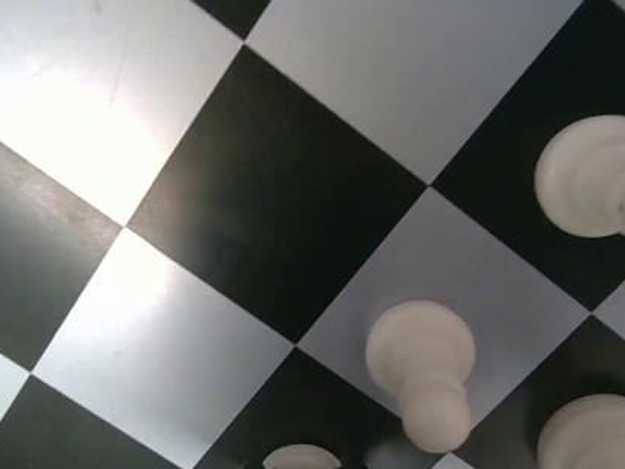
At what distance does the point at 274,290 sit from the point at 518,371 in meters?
0.040

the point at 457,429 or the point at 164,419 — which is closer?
the point at 457,429

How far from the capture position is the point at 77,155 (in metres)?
0.086

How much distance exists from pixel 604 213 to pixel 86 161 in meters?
0.069

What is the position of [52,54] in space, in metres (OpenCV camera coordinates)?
(-0.035, -0.024, 0.082)

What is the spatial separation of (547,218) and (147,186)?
0.057 meters

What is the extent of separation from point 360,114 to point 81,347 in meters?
0.057

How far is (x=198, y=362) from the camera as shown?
9.4 cm

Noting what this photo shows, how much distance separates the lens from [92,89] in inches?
3.27

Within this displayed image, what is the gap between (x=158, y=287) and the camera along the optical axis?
0.091 m

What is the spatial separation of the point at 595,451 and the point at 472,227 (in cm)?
3.8

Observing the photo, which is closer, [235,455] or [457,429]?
[457,429]

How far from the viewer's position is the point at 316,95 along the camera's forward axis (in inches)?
3.23

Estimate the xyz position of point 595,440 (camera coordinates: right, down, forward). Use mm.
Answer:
(42, 31, 87)

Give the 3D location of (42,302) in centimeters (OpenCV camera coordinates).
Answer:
(-4.3, 1.1, 9.3)

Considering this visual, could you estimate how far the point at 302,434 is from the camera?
0.319ft

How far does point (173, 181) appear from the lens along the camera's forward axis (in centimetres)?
8.6

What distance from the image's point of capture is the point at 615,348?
0.297 ft

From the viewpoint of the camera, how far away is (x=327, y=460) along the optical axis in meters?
0.095

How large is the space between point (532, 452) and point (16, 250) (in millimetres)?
88

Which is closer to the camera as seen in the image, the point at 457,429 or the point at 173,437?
the point at 457,429
